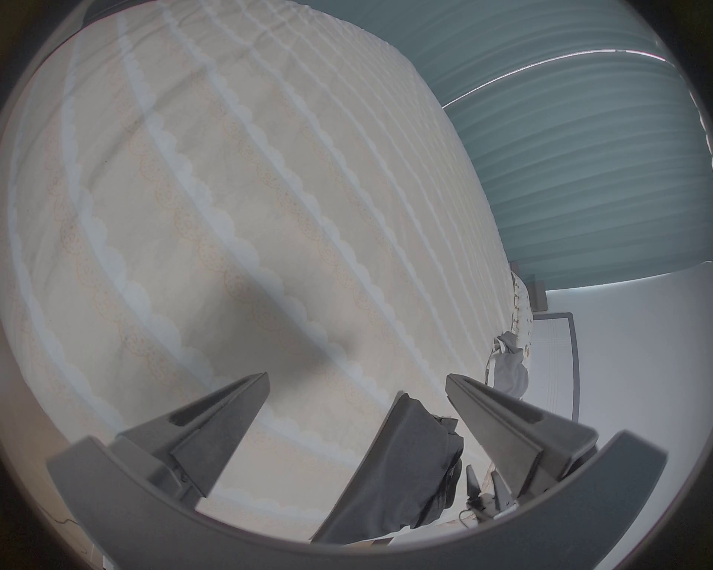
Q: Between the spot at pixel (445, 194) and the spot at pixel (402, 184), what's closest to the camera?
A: spot at pixel (402, 184)
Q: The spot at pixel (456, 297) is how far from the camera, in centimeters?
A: 35.9
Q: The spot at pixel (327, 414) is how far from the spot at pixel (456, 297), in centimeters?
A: 32.0
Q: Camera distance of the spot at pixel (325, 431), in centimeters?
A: 15.2
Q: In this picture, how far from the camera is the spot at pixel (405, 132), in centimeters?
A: 32.7
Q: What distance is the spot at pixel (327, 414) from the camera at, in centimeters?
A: 15.6
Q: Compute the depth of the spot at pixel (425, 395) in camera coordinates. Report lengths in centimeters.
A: 25.8
